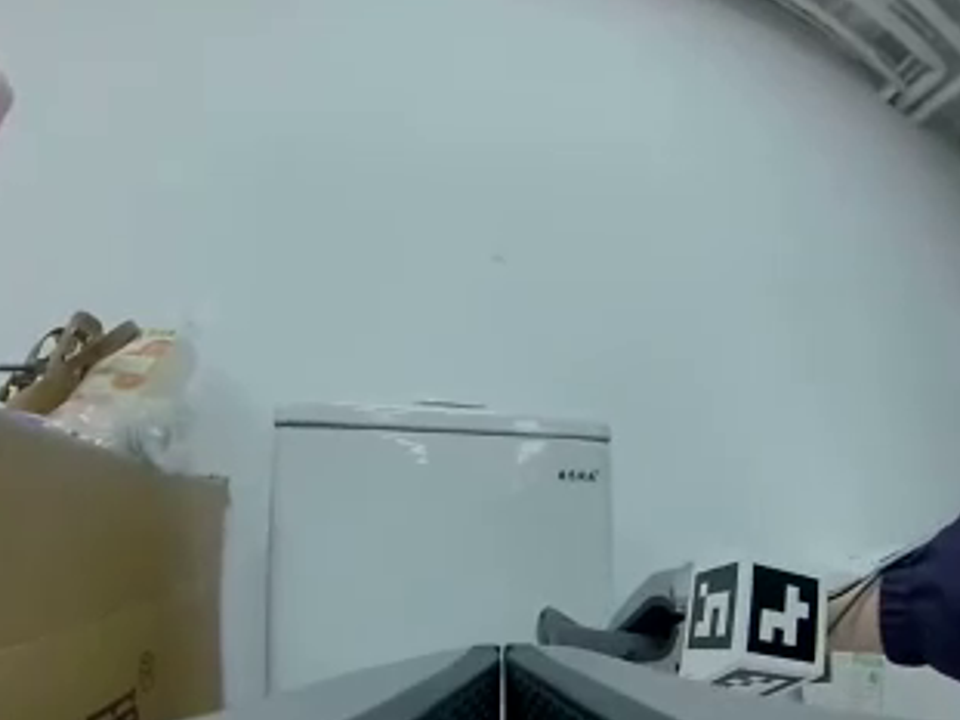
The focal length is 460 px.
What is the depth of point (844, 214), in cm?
116.2
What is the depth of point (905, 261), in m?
1.233
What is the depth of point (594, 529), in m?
0.480
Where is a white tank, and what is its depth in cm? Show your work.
Location: (433, 542)
Edge pixels: (270, 550), (612, 550)
Apparent size = 612 - 270 = 342 px
Physical size ≈ 34.3 cm
Depth = focal length * physical size / apparent size = 460 * 34.3 / 342 = 46.1 cm
